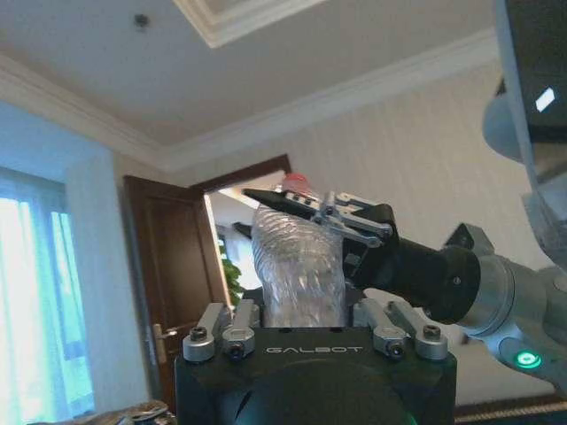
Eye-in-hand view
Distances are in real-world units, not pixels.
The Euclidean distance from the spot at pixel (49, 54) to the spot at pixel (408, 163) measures 2158 mm.
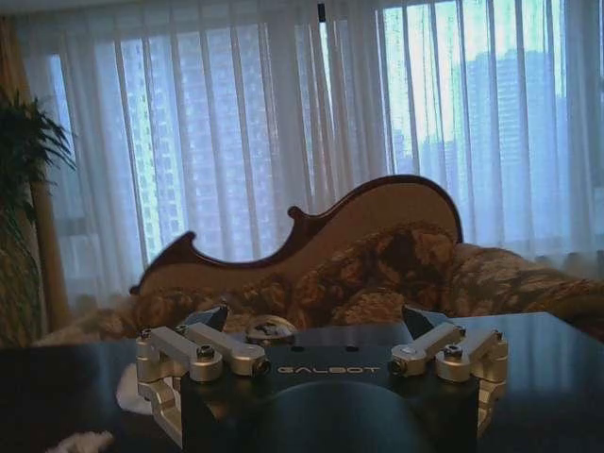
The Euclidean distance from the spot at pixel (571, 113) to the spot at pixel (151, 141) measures 2638 mm.
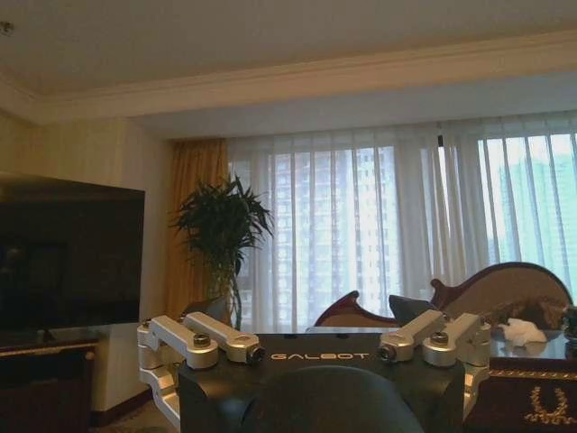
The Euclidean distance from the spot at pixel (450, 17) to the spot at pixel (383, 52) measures 435 mm.
